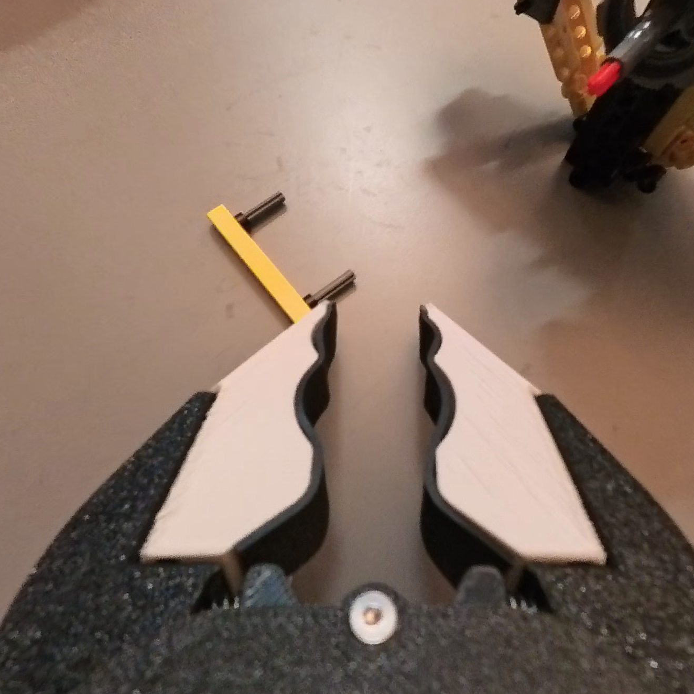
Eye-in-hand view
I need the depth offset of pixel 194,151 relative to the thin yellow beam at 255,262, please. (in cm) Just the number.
2.9

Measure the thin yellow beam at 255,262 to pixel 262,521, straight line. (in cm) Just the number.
12.3

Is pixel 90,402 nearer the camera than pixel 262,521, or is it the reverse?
pixel 262,521

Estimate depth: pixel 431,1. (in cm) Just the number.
22.5

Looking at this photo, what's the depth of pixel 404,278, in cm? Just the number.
17.4

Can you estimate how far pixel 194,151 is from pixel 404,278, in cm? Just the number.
11.5

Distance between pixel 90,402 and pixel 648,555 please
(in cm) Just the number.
17.6

